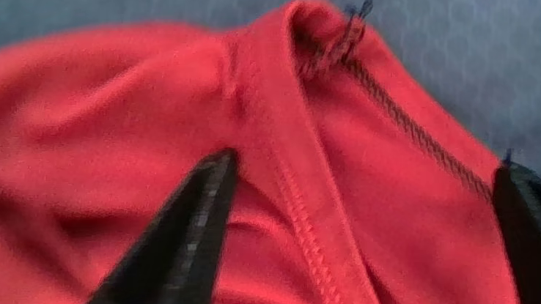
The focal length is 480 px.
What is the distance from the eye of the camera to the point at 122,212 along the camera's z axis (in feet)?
0.42

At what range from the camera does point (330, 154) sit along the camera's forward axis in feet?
0.42

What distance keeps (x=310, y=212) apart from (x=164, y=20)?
0.202 ft

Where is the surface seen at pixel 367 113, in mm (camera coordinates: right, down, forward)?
(27, -10, 128)

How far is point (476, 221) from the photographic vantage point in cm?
13.0

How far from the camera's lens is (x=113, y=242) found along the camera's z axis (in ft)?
0.42

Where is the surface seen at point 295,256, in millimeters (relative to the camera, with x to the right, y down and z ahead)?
(7, 29, 131)

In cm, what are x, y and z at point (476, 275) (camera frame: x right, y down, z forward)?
(5.9, 3.6, 13.0)

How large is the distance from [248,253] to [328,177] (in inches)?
1.25

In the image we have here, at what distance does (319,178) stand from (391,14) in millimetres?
56

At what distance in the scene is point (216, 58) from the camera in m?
0.12

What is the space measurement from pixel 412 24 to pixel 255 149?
61mm

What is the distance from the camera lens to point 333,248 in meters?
0.12

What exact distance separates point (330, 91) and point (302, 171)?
0.077 feet

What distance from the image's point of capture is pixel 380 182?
0.433ft

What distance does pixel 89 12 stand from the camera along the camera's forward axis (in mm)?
126

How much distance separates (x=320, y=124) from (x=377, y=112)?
16 mm

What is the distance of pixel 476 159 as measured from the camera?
0.13 meters
